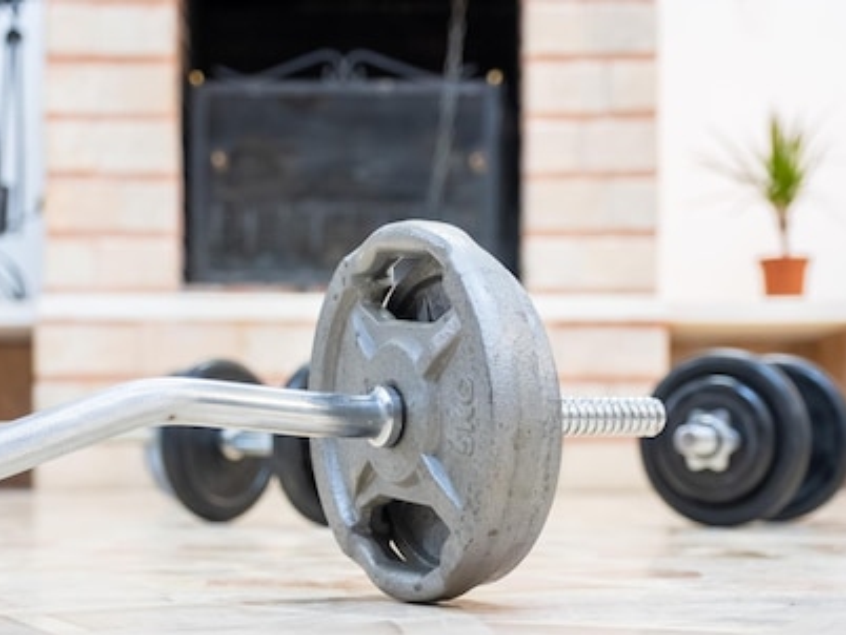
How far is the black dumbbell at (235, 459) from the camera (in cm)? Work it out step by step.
Edges: (144, 449), (309, 449)
True size ≈ 23.2 cm
Apparent size = 309 - 144 = 165 px
Focal length ≈ 1440 px
Distance = focal length × true size / apparent size = 1440 × 23.2 / 165 = 202.5 cm
